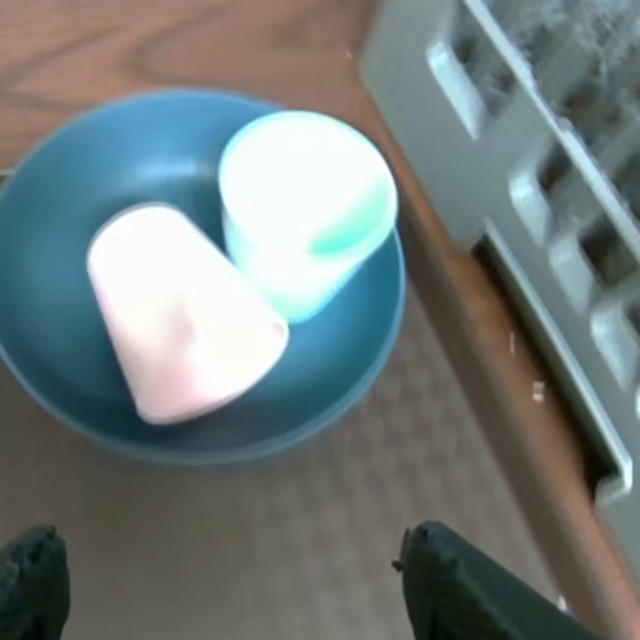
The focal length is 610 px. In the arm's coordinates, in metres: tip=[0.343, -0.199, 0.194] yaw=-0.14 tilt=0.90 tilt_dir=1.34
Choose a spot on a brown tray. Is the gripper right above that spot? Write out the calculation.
Brown tray: pixel (236, 580)
Going straight down, the gripper lands at: (176, 599)
Gap right in the image ≈ 0.027 m
Gap up in the image ≈ 0.008 m
Image right, in the arm's axes = (cos(yaw), sin(yaw)) = (cos(-0.14), sin(-0.14)) = (0.990, -0.140)
Image up, in the arm's axes = (-sin(yaw), cos(yaw)) = (0.140, 0.990)
Move = gap right × image right + gap up × image up = 0.027 × (0.990, -0.140) + 0.008 × (0.140, 0.990) = (0.028, 0.004) m
New position = tip + move = (0.343, -0.199) + (0.028, 0.004) = (0.371, -0.195) m
Length of the move = √(0.028² + 0.004²) = 0.028 m
Lined up (within 0.02 m)? 0.028 ≥ 0.02, so no
